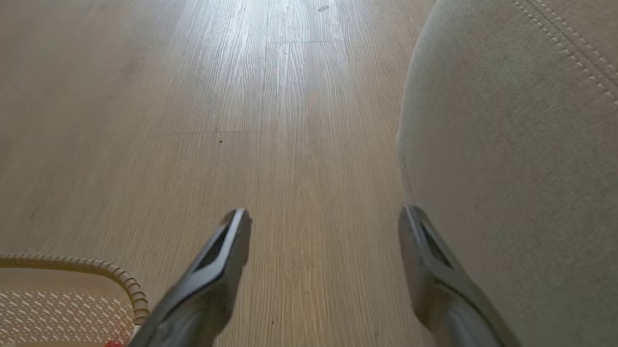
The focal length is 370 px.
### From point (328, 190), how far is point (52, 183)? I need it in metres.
~0.433 metres

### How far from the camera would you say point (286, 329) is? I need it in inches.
That's 16.9 inches.

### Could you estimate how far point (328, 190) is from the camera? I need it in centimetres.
Depth: 55.7 centimetres.

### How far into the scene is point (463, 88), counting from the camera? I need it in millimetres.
The camera is 265 millimetres from point (463, 88).

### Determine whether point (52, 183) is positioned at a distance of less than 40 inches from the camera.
Yes.

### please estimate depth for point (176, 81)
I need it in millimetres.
Point (176, 81) sits about 760 millimetres away.

